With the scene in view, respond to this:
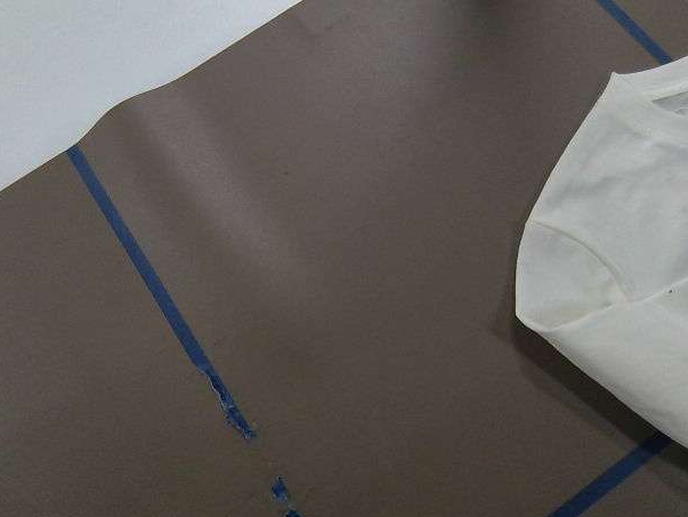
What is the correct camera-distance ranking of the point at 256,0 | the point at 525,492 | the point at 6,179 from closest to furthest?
the point at 525,492 → the point at 6,179 → the point at 256,0

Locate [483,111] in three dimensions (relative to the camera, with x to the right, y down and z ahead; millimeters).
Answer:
(102, -108, 390)

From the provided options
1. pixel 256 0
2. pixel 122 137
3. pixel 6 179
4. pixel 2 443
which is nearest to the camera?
pixel 2 443

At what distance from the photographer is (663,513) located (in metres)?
0.314

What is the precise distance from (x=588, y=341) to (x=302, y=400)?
185 millimetres

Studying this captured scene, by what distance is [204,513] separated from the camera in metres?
0.330

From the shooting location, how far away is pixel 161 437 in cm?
34.4

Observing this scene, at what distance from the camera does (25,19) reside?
1.859 ft

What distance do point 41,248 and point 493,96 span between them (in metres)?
0.348

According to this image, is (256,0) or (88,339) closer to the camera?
(88,339)

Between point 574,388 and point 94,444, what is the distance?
31.1cm

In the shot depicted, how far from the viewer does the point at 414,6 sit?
41.6cm

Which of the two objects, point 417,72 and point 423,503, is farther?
point 417,72

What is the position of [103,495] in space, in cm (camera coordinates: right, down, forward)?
(-15.3, 15.1, 33.7)

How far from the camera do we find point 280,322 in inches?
14.11

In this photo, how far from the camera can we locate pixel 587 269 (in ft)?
1.152

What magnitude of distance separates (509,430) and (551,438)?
0.085ft

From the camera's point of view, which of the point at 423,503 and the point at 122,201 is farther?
the point at 122,201

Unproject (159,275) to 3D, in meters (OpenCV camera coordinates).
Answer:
(-0.130, 0.012, 0.372)

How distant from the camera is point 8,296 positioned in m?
0.376

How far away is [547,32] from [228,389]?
350 mm

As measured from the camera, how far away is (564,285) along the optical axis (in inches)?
13.77

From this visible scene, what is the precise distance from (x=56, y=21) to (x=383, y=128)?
410 millimetres
